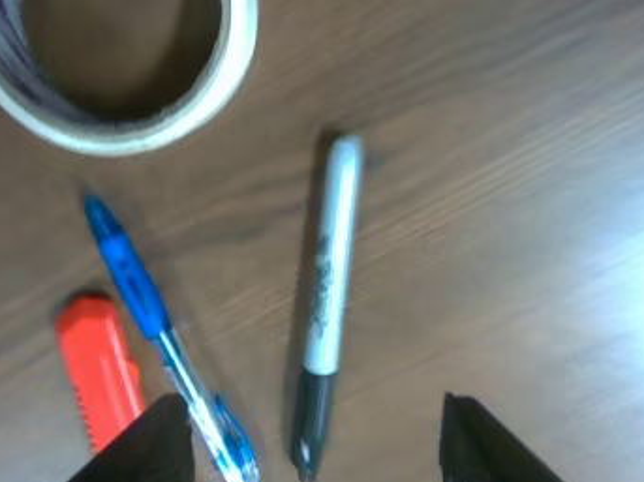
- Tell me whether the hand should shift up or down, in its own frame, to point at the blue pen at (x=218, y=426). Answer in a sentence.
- To aim directly at the blue pen at (x=218, y=426), the end effector must shift, in its own frame, down.
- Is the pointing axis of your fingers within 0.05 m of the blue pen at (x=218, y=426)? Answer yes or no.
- no
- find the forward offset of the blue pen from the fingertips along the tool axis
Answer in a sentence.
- Only counting the approach direction, the blue pen is forward of the fingertip plane by 0.11 m.
